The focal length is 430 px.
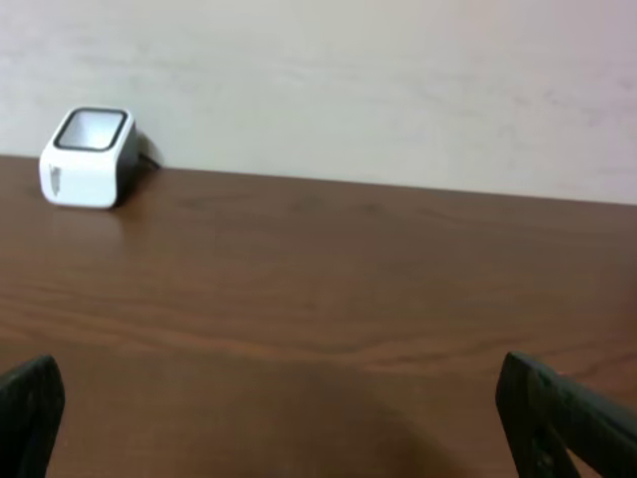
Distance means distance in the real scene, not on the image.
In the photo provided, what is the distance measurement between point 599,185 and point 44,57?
0.76 meters

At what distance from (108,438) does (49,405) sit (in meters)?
0.19

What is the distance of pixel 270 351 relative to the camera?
0.32 metres

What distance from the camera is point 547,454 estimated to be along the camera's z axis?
8.3 centimetres

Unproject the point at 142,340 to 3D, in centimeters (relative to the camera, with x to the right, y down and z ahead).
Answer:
(-13.3, 7.7, 31.4)

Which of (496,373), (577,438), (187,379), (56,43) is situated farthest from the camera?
(56,43)

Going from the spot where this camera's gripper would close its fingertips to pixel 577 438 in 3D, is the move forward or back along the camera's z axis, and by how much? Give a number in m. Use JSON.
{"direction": "back", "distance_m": 0.022}

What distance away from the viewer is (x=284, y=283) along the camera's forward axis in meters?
0.40

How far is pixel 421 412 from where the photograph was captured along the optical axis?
0.960ft

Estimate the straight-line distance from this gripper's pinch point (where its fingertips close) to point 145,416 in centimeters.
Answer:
20.9

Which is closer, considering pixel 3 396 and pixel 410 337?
pixel 3 396

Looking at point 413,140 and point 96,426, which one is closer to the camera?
point 96,426

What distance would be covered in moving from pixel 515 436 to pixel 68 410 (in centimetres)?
26.7

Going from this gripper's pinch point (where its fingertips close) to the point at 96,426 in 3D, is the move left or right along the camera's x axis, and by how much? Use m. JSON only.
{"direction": "left", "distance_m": 0.126}

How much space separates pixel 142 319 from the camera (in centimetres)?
33.3

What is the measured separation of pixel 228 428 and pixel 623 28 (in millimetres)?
603

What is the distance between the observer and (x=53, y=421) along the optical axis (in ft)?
0.29

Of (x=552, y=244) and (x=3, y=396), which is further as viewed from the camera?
(x=552, y=244)

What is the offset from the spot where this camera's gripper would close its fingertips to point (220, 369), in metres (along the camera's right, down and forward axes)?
(-0.060, 0.058, 0.206)

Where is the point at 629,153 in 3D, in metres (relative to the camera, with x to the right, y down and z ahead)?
(0.406, -0.113, 0.604)

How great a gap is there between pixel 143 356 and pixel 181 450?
8.2 centimetres

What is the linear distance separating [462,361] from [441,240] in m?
0.18

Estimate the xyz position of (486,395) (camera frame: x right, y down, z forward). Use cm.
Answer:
(11.6, 10.9, 31.3)

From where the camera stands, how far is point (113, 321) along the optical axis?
0.33m

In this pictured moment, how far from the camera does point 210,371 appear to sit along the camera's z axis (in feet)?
0.98

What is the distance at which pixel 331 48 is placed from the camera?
0.52m

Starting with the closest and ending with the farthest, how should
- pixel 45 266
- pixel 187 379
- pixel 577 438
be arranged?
pixel 577 438
pixel 187 379
pixel 45 266
